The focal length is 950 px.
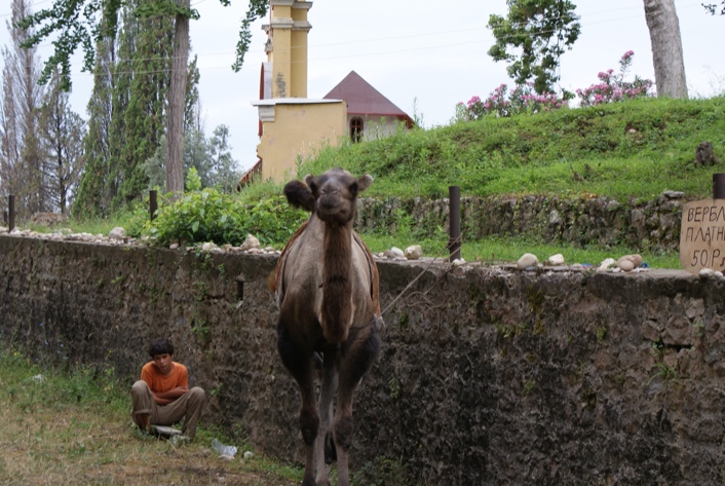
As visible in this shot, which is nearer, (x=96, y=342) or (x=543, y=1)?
(x=96, y=342)

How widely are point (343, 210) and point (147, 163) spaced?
110 ft

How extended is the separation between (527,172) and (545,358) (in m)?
6.69

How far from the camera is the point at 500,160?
13655 mm

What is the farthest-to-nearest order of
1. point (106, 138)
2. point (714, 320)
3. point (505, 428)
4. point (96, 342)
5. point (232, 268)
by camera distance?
point (106, 138) > point (96, 342) > point (232, 268) > point (505, 428) > point (714, 320)

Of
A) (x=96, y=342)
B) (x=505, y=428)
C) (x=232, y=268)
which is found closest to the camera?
(x=505, y=428)

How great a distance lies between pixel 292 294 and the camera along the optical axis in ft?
20.9

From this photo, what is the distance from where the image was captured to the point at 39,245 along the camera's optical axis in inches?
560

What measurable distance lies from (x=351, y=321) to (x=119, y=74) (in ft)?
127

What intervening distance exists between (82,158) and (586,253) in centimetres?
4088

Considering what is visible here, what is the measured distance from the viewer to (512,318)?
21.5 ft

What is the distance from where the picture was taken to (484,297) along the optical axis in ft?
22.4

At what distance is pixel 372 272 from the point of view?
22.0ft

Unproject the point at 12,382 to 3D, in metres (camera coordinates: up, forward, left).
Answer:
(-1.84, 12.42, 4.60)

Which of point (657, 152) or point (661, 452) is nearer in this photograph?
point (661, 452)

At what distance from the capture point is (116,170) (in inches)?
1620

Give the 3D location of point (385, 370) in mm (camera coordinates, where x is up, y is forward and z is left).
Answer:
(-1028, 7677, -186)

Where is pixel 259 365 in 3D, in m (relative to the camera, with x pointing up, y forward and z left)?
(-1.19, 9.25, 1.01)

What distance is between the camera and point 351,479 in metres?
7.90

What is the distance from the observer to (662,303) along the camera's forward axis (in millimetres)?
5565

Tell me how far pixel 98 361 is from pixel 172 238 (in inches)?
95.3

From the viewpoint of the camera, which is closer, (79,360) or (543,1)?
(79,360)

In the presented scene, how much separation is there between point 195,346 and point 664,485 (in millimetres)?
6111
